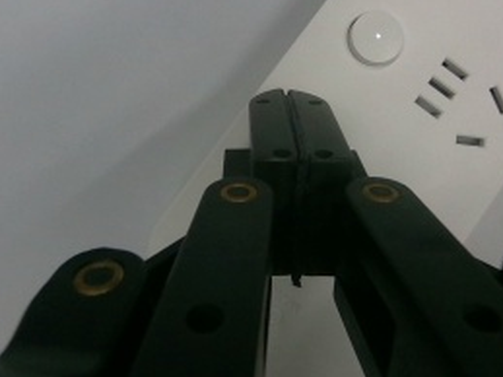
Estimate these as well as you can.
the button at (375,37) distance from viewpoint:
11 cm
